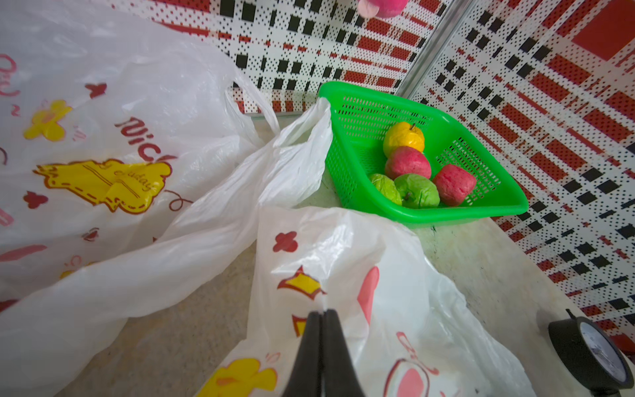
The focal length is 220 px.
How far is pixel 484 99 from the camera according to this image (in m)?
0.536

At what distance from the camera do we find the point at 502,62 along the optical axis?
1.625 ft

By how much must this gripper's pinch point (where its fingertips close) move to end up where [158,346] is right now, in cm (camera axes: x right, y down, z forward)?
(-13.1, 6.3, 8.4)

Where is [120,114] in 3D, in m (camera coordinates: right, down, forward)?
(-0.178, -0.068, 0.198)

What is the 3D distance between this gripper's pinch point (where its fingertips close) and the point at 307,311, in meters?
0.007

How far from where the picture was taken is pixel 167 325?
0.189m

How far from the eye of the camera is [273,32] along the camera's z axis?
1.182 ft

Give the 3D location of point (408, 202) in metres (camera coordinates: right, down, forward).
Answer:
(0.132, 0.009, 0.335)

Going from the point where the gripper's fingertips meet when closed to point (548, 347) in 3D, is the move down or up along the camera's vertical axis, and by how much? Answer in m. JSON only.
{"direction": "down", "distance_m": 0.169}

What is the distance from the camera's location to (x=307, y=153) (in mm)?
236

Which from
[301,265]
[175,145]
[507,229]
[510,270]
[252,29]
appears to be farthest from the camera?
[507,229]

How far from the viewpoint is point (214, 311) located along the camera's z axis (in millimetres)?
207

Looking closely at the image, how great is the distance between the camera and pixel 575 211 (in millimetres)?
466

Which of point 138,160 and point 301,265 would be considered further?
point 138,160

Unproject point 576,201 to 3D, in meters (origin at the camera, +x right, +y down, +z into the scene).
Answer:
(0.534, 0.010, 0.461)

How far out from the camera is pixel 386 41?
0.503 m

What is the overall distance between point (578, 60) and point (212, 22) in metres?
0.641

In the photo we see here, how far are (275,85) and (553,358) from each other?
62.4 cm

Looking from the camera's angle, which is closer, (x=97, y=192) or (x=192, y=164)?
(x=97, y=192)

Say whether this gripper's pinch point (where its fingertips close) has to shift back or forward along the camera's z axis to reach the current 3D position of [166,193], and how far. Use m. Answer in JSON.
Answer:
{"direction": "forward", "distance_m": 0.116}

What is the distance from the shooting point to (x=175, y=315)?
0.639ft

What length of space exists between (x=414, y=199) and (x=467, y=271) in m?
0.164

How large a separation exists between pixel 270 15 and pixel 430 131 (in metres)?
0.399

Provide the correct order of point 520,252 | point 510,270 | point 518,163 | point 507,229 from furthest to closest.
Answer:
point 507,229, point 518,163, point 520,252, point 510,270

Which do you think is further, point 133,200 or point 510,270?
point 510,270

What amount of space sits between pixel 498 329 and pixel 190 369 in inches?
15.74

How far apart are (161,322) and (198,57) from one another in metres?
0.249
